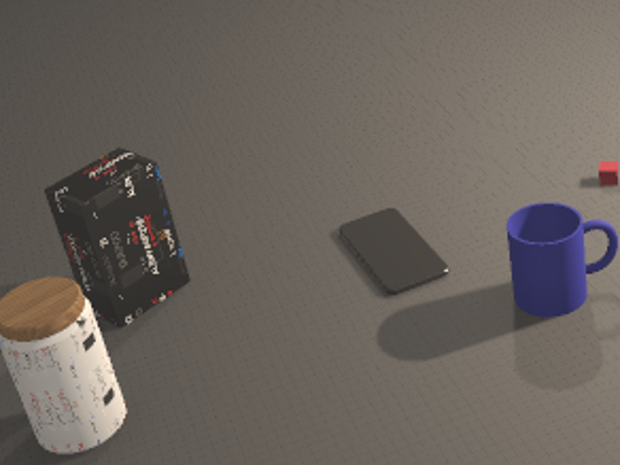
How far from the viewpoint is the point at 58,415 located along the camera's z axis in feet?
3.48

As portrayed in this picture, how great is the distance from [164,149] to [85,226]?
1.357 ft

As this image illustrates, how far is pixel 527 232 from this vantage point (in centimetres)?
115.6

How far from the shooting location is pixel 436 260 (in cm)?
123.2

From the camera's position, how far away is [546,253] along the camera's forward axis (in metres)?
1.09

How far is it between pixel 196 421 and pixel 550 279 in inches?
14.29

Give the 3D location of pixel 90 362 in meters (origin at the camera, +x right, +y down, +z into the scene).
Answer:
(-0.195, 0.115, 1.054)

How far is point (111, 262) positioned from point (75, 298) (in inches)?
6.84

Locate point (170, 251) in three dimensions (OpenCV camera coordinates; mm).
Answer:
(-149, 20, 1264)

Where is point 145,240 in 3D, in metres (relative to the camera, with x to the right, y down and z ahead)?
(-0.172, 0.009, 1.235)

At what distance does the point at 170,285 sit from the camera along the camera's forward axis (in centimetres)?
127.8

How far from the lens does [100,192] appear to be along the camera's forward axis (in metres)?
1.18

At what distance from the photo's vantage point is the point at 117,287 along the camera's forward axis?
122.7 cm

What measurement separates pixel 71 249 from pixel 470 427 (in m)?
0.47

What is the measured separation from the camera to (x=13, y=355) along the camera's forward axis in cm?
103.2

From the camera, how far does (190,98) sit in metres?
1.70
